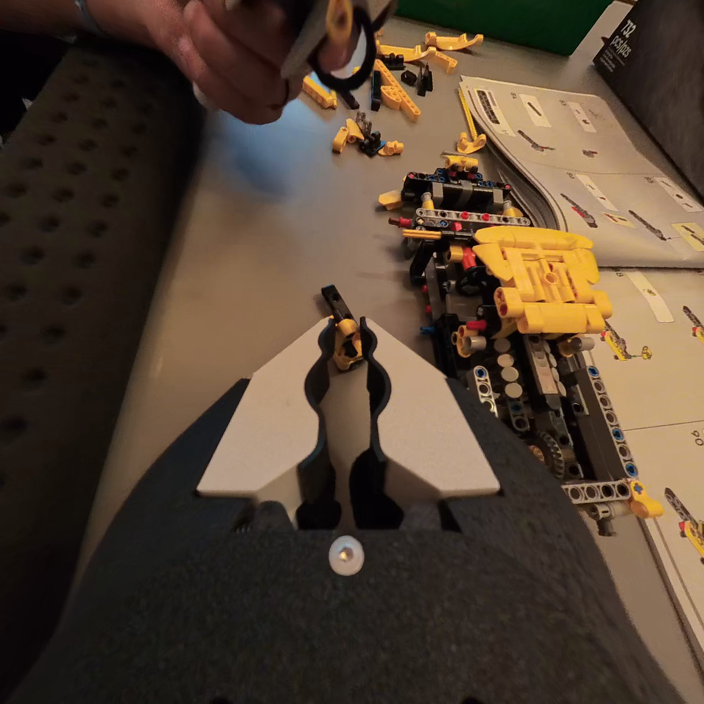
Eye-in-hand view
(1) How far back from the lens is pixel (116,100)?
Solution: 7.9 inches.
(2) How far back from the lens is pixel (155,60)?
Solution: 8.5 inches.
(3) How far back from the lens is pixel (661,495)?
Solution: 7.0 inches.
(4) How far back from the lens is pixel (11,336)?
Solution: 5.3 inches.
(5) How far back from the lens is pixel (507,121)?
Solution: 12.1 inches.
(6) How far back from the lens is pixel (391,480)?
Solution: 2.8 inches.
